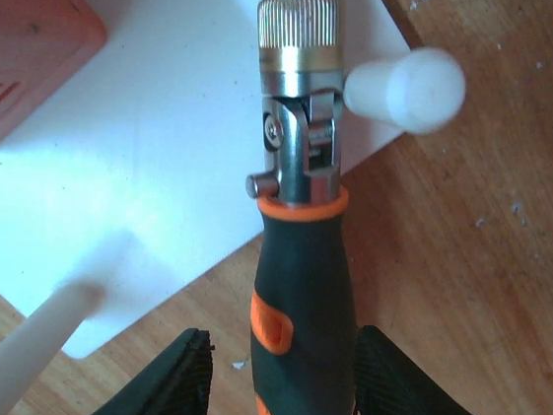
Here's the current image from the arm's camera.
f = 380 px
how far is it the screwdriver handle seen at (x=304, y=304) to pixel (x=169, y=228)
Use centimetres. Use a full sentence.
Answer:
The real-world distance between the screwdriver handle seen at (x=304, y=304) and pixel (x=169, y=228) is approximately 5.2cm.
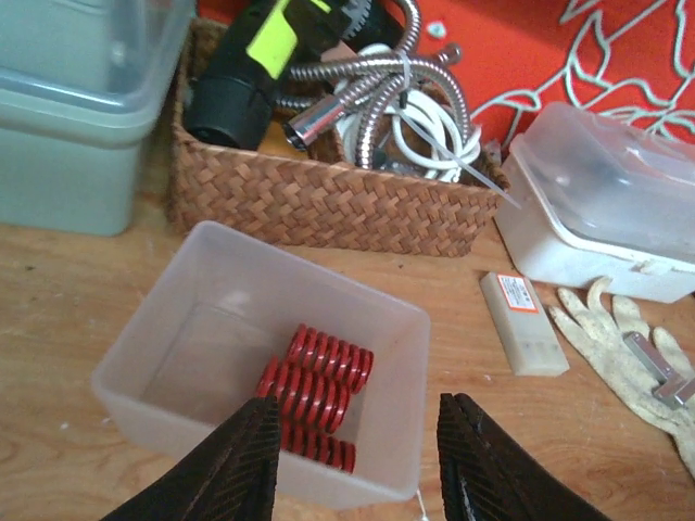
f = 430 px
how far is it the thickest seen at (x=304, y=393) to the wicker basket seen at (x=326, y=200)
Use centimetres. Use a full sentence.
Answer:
The real-world distance between the thickest seen at (x=304, y=393) and the wicker basket seen at (x=326, y=200) is approximately 13.6cm.
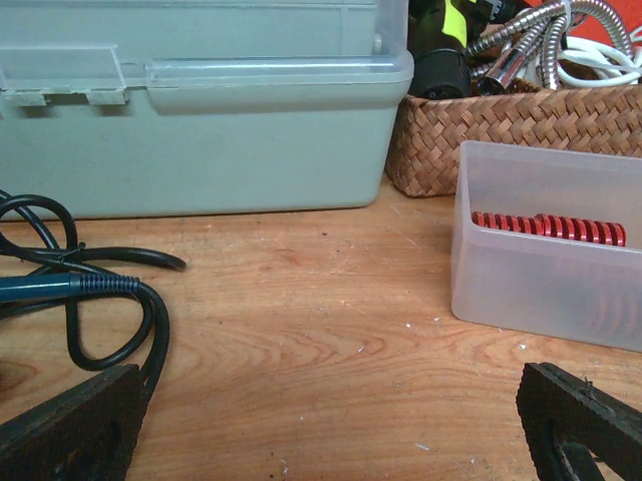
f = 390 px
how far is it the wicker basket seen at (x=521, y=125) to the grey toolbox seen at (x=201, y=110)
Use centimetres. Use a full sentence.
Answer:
The real-world distance between the wicker basket seen at (x=521, y=125) and the grey toolbox seen at (x=201, y=110) is approximately 24.3cm.
